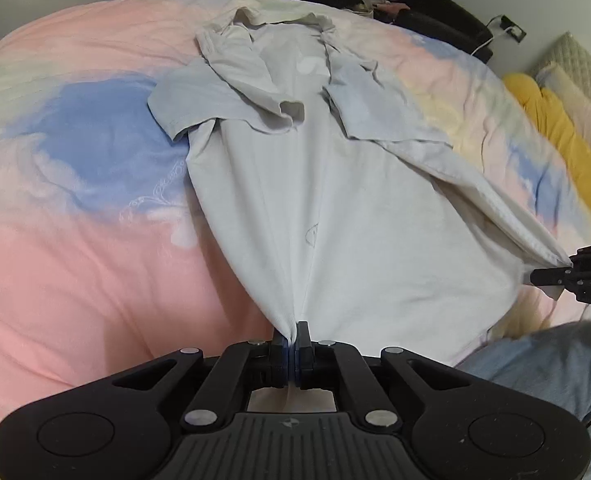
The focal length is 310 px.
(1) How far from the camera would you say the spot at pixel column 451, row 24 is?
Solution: Roughly 1290 mm
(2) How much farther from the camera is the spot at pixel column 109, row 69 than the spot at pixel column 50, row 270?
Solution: Roughly 127 mm
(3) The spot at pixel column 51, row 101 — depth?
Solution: Roughly 268 mm
